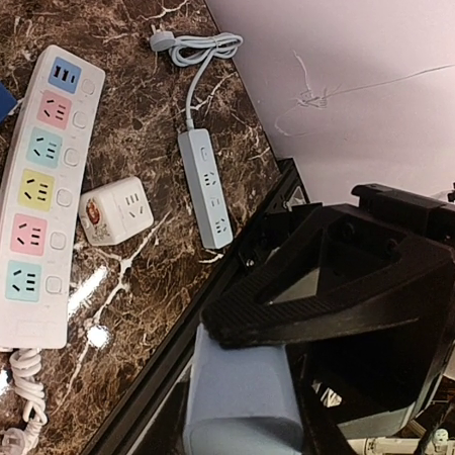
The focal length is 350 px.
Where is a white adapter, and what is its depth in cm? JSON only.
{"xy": [115, 212], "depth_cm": 32.4}
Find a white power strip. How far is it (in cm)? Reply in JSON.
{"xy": [31, 243], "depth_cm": 27.5}
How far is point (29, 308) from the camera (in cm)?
26.4
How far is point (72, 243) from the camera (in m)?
0.311
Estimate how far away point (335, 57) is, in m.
0.603
